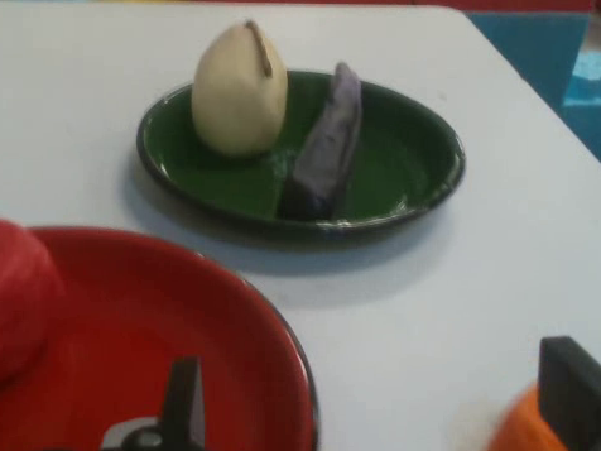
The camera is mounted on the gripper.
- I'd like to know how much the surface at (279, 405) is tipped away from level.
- 56 degrees
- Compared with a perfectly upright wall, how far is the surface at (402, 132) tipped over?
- 42 degrees
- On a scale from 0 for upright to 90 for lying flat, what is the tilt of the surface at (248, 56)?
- 49 degrees
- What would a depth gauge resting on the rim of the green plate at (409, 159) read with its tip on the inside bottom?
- 3 cm
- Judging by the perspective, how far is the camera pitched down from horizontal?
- 35 degrees
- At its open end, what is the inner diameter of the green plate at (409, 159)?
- 20 cm
